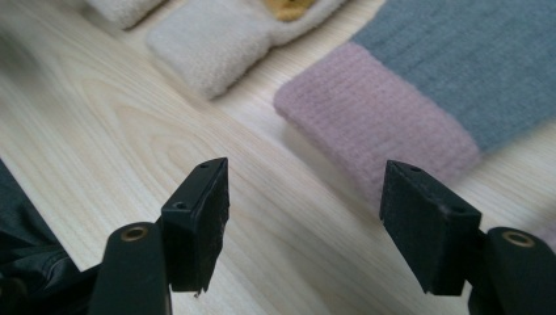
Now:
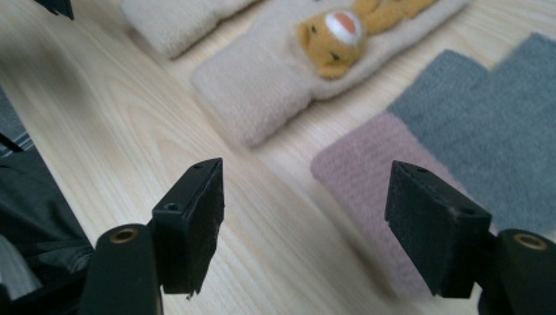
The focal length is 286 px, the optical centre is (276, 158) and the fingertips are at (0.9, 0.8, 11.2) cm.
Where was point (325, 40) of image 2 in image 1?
out of view
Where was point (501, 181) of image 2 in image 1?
[471, 92]
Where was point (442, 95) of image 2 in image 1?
[403, 22]
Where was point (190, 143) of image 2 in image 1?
[150, 106]
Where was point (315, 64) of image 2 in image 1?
[271, 11]
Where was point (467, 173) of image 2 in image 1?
[435, 89]
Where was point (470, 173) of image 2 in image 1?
[438, 89]
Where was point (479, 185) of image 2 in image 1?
[448, 99]
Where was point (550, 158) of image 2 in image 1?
[516, 65]
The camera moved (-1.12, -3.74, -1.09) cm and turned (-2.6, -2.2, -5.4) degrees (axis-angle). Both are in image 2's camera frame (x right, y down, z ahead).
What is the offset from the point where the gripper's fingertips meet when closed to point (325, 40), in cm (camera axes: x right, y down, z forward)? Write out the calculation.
In image 1: out of view, so can't triangulate
Depth by eye ≈ 16.2 cm
Right of the camera = (x − centre x) × depth / focal length = (325 − 276) × 16.2 / 286 = 2.8 cm
Down from the camera = (y − centre y) × depth / focal length = (40 − 158) × 16.2 / 286 = -6.7 cm
From the fingertips = (right, down, depth) − fingertips = (2.8, -6.7, 16.2) − (0.9, 0.8, 11.2) = (1.9, -7.5, 5.0) cm
Is that point where the fingertips would close? no
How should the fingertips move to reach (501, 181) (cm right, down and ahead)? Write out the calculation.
In image 1: (471, 92)
Lens distortion: small
With the camera's turn undone = (471, 92) rotated by (2.6, 2.2, 5.4) degrees = (496, 96)
Disparity in y = 96 − 181 = -85 px
Pixels from centre = 96 − 158 = -62 px
Depth = (focal length × move down − pixels from centre × move ahead) / disparity = (286 × (-3.74) − (-62) × (-1.09)) / (-85) = (-1069.64 − 67.58) / (-85) = -1137.22 / (-85) = 13.4 cm
Right of the camera ≈ 10.7 cm
Down from the camera ≈ 1.1 cm
From the fingertips = (right, down, depth) − fingertips = (10.7, 1.1, 13.4) − (0.9, 0.8, 11.2) = (9.8, 0.3, 2.2) cm
Is that point where the fingertips would close? no
